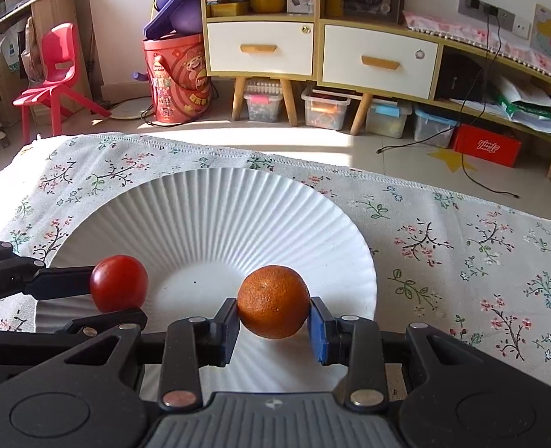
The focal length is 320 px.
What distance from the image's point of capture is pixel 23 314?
0.596ft

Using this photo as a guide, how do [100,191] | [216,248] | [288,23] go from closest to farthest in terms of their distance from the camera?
[216,248] < [100,191] < [288,23]

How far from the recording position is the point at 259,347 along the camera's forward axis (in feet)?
0.539

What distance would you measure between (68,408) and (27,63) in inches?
67.09

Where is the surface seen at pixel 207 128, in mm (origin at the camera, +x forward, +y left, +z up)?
(1120, 250, 354)

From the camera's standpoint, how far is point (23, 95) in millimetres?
981

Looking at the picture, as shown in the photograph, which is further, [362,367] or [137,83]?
[137,83]

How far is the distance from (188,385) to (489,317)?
0.746 feet

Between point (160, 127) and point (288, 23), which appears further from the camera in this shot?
point (160, 127)

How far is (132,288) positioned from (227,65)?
3.303ft

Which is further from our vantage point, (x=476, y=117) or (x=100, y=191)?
(x=476, y=117)

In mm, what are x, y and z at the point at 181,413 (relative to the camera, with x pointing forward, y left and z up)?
(51, 18, -36)

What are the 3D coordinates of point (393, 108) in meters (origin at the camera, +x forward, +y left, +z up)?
(0.992, -0.407, 0.398)

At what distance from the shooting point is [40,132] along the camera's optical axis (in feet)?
3.897

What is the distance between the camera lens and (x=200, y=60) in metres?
1.048

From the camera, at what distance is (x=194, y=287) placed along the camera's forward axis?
0.208m

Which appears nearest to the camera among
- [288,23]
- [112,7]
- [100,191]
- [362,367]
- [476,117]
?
[362,367]

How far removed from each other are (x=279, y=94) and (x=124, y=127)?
2.138ft

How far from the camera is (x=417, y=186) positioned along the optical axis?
313 millimetres

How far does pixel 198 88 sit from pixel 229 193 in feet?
3.390

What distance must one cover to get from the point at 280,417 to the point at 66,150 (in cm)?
41.1

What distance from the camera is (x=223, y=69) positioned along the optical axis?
99.5 centimetres

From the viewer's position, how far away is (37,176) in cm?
31.0
